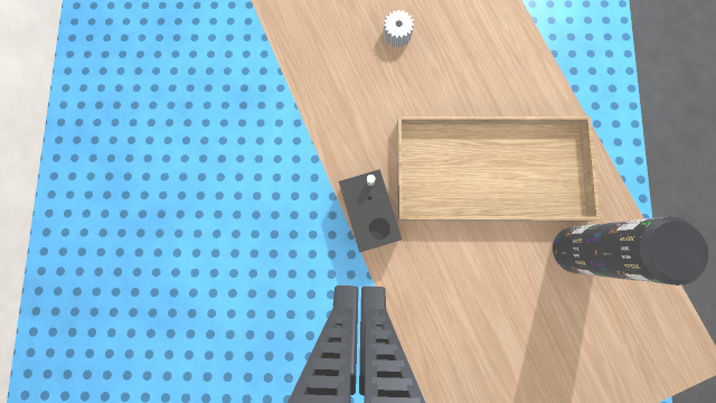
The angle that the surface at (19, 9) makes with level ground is 90 degrees.
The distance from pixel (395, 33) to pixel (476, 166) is 0.187 meters.
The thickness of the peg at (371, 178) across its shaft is 0.009 meters.
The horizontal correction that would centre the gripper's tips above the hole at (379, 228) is 0.044 meters.
